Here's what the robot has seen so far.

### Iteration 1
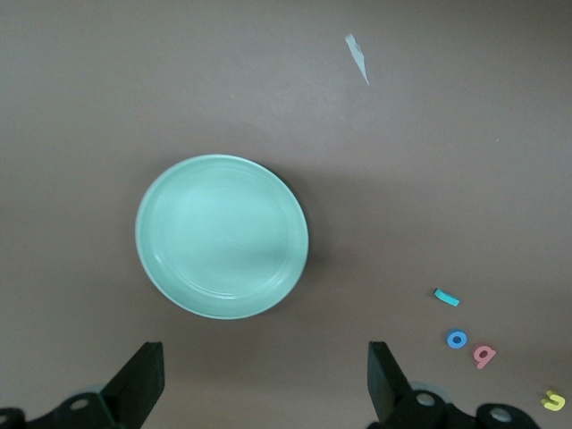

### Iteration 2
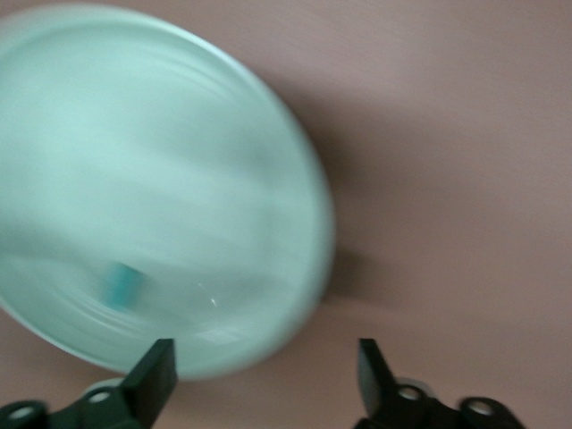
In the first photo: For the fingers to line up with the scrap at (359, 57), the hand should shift 8.7 cm to the right.
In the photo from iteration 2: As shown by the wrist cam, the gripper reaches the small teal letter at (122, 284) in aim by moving up.
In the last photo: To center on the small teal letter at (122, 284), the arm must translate left.
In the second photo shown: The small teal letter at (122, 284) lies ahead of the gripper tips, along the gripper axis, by 4.9 cm.
